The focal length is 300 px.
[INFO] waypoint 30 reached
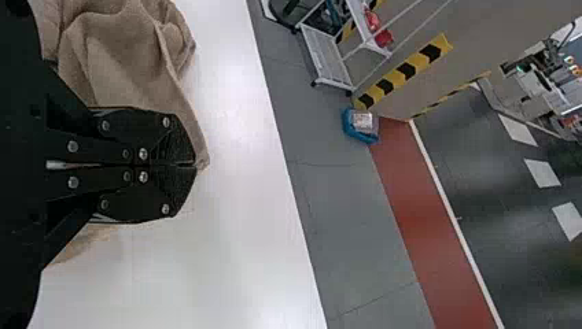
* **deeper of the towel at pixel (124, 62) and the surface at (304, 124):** The surface at (304, 124)
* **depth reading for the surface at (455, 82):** 2.4m
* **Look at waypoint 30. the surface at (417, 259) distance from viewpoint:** 2.1m
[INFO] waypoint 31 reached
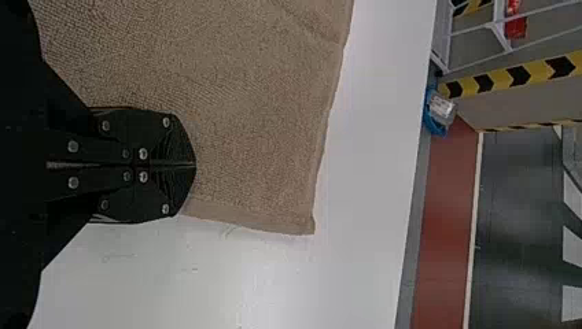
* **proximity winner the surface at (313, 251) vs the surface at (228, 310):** The surface at (228, 310)
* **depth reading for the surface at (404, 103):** 0.4m
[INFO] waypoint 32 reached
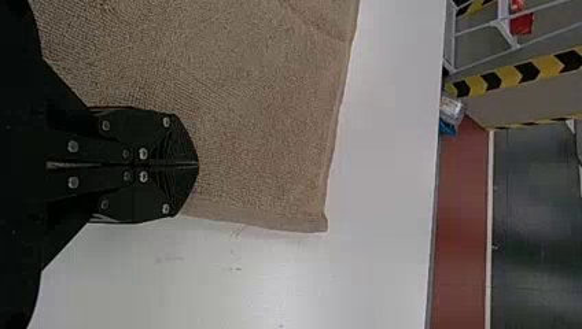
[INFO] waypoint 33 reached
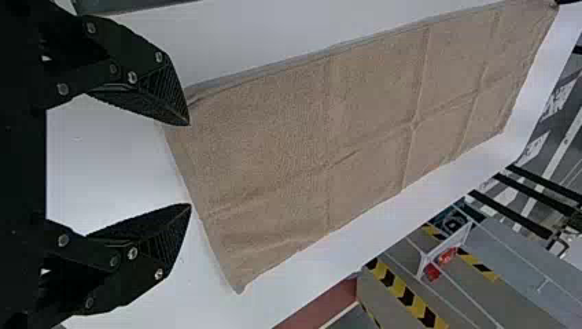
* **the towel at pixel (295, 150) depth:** 0.4m
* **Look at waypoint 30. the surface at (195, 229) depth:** 0.4m
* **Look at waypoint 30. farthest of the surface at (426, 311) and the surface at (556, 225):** The surface at (556, 225)
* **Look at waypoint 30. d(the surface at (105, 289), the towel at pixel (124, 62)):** 0.3m
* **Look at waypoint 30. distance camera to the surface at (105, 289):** 0.3m
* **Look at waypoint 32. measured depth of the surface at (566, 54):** 1.6m
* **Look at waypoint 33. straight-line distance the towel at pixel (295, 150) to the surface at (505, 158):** 0.8m
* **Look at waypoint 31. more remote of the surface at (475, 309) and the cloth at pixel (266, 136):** The surface at (475, 309)
